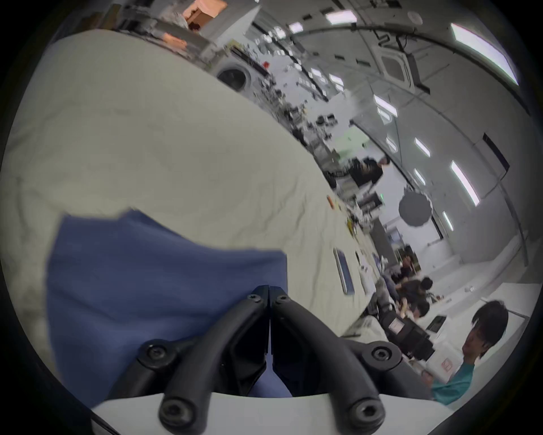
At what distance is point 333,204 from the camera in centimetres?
86.5

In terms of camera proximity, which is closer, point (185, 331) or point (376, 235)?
point (185, 331)

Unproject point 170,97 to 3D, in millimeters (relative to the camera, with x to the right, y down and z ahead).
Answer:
(-234, -278, 253)

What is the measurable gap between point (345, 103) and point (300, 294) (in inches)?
311.59

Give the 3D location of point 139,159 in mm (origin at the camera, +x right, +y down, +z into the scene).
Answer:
(-169, -75, 150)

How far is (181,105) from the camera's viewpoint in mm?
269

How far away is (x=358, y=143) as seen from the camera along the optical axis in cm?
452.9

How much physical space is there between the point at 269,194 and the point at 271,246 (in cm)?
13.3

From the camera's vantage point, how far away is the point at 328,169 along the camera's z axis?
17.020ft

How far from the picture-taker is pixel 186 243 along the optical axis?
0.498 ft

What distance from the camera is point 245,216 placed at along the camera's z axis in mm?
257

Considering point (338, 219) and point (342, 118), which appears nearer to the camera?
point (338, 219)

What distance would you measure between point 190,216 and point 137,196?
0.069m

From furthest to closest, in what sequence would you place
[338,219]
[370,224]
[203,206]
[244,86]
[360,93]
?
[360,93] > [370,224] > [244,86] > [338,219] > [203,206]

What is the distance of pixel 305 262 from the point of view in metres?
0.323

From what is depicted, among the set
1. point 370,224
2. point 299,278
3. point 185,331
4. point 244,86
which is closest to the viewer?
point 185,331

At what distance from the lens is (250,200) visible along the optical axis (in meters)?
0.290

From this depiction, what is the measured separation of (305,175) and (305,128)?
4.762 meters

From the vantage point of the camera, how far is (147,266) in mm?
108

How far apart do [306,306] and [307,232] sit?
0.630 feet

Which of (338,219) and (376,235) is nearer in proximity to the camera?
(338,219)

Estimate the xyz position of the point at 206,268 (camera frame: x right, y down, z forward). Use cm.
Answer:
(-5.6, 4.4, 12.5)

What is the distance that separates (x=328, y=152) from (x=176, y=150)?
5454 mm
